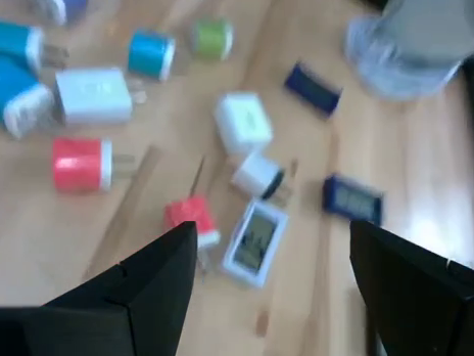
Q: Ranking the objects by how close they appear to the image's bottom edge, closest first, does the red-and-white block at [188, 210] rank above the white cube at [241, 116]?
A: yes
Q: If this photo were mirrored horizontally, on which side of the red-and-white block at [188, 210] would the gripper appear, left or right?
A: left
